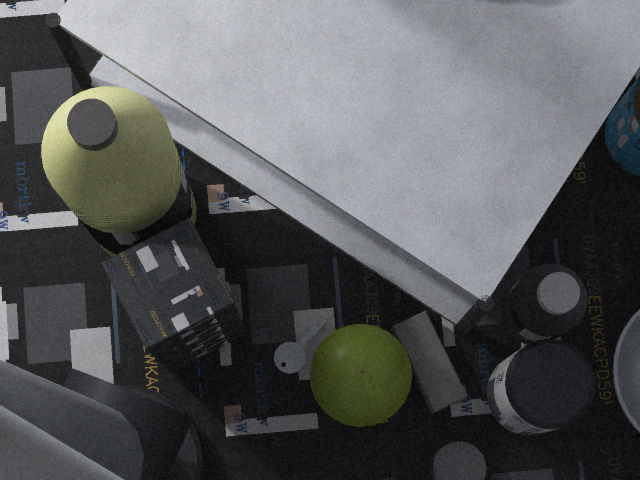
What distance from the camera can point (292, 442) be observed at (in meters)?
1.23

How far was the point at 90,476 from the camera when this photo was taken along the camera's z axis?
526 mm

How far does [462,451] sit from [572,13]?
0.35 m

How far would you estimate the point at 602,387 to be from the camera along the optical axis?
124.3 centimetres

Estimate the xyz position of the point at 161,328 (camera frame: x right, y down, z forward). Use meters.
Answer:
(-0.107, 0.060, 1.041)

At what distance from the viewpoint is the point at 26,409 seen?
774mm

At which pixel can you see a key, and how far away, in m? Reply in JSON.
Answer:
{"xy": [295, 351], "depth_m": 1.242}

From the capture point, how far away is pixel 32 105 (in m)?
1.28

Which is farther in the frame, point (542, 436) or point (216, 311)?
point (542, 436)

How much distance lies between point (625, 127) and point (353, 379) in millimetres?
289

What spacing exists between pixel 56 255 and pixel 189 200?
140 mm

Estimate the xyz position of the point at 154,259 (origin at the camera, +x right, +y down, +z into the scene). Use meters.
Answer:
(-0.113, 0.013, 1.049)

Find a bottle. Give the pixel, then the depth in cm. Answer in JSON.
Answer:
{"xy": [116, 167], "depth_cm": 99.2}

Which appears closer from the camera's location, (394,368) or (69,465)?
(69,465)

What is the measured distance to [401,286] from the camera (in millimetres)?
1246

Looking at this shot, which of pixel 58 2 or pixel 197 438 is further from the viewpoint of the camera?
pixel 58 2

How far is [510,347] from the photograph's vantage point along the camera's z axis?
49.13 inches

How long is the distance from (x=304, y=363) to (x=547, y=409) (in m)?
0.22

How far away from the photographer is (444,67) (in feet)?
3.63
